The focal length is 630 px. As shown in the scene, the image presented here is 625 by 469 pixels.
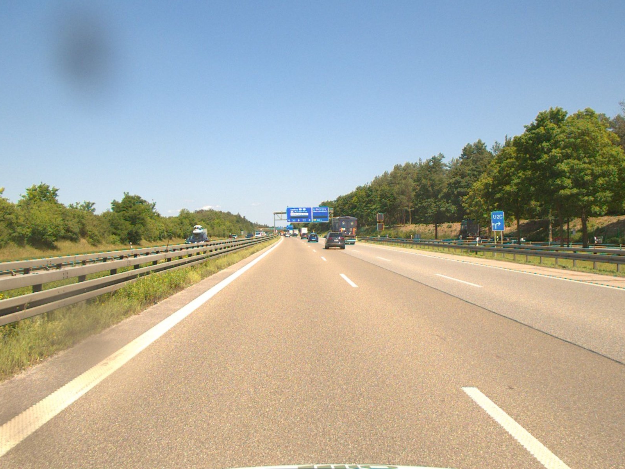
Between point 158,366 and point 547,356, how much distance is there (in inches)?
186

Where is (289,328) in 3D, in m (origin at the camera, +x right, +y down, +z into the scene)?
(-0.38, 1.43, 10.11)

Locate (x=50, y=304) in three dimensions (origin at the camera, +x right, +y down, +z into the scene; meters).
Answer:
(-3.80, 0.96, 9.17)

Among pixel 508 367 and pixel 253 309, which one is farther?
pixel 253 309

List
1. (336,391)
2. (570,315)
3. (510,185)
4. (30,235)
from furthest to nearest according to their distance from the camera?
(30,235) → (510,185) → (570,315) → (336,391)

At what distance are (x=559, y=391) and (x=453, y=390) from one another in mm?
1012

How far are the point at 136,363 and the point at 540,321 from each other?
704 cm

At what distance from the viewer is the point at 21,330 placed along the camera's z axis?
8.43 meters

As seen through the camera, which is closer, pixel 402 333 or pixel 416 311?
pixel 402 333

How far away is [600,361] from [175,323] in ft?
21.2

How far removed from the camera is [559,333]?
970 centimetres

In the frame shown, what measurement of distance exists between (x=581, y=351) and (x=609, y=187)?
150ft

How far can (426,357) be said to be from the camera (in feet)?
25.4

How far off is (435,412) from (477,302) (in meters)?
8.97

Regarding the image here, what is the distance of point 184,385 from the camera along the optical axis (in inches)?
246

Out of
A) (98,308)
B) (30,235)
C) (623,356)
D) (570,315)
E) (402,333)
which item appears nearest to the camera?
(623,356)

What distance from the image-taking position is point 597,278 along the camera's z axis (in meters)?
22.0

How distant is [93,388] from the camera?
607 cm

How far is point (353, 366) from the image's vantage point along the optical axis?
7.24 metres

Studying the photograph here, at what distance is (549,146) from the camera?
164 ft

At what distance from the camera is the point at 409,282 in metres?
19.2

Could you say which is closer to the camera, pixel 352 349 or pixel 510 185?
pixel 352 349

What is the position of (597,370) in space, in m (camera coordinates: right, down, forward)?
(3.17, 1.44, 7.01)
